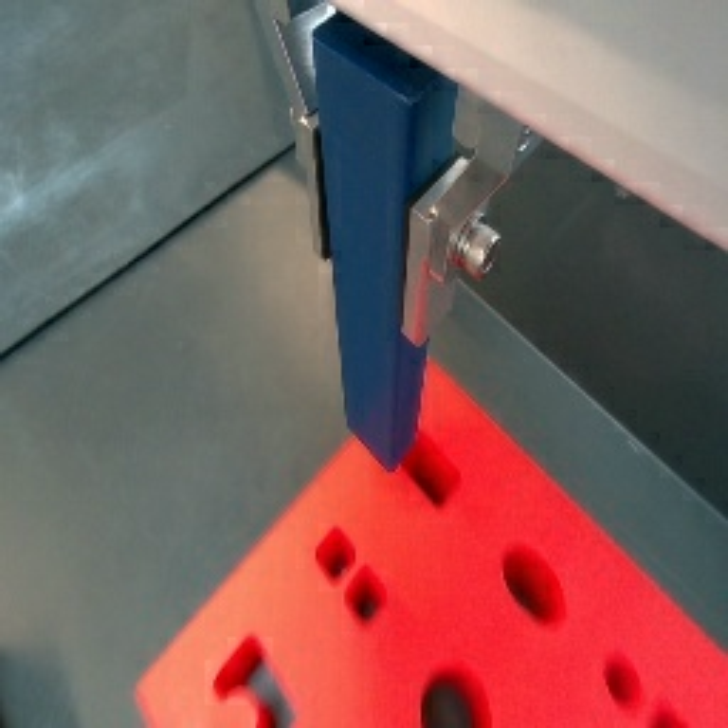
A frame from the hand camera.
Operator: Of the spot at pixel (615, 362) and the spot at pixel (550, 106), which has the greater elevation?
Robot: spot at pixel (550, 106)
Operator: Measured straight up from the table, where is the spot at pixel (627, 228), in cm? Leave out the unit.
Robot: 11.4
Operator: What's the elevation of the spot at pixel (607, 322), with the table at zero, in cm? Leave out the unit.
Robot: 5.7
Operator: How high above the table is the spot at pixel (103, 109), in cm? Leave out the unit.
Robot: 7.4
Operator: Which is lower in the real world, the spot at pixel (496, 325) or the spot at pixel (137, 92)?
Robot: spot at pixel (496, 325)
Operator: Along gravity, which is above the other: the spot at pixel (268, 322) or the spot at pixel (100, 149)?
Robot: spot at pixel (100, 149)
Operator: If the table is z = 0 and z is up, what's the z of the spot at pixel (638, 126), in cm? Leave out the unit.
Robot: 26.8
